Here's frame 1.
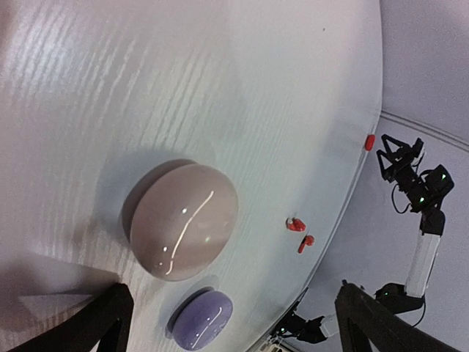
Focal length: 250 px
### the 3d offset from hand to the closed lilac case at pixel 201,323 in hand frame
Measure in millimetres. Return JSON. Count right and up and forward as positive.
{"right_mm": -19, "up_mm": -53, "forward_mm": 21}

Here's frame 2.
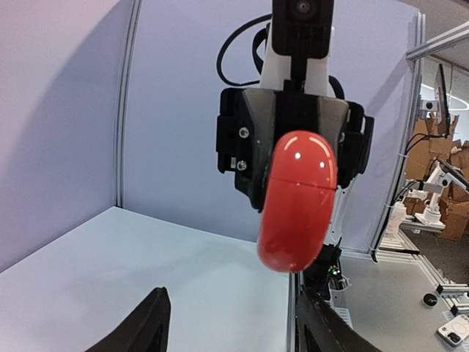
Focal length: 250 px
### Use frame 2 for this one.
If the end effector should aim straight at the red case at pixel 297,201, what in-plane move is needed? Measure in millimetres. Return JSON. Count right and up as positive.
{"right_mm": 18, "up_mm": 51}

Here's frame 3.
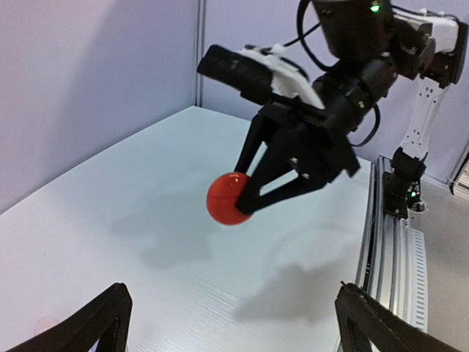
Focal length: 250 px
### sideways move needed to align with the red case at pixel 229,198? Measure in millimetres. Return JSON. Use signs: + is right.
{"right_mm": -4}

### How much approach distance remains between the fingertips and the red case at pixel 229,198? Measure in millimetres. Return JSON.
{"answer_mm": 112}

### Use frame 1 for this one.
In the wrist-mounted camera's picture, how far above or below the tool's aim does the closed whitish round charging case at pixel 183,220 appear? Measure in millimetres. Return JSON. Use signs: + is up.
{"up_mm": 38}

